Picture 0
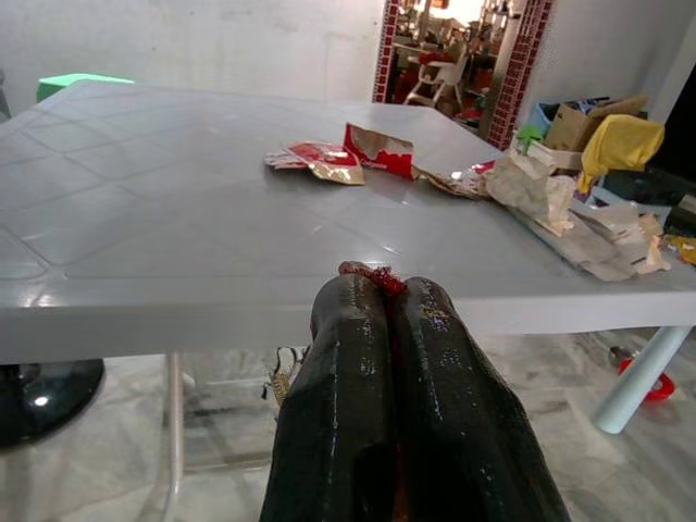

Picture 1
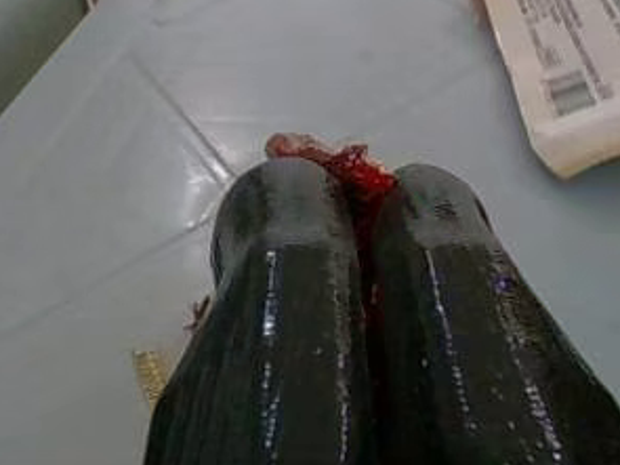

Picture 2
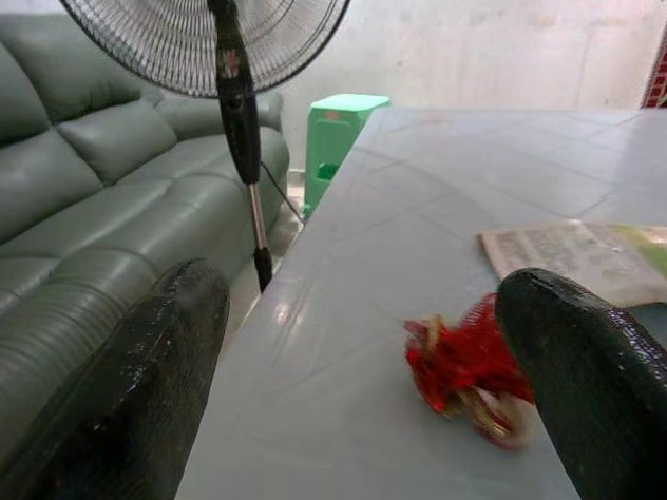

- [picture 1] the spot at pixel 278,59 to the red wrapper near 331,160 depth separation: 18.7cm.
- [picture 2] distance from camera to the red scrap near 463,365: 19.2cm.
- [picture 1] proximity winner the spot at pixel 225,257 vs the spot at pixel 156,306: The spot at pixel 225,257.
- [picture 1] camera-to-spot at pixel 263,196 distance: 9.3cm.
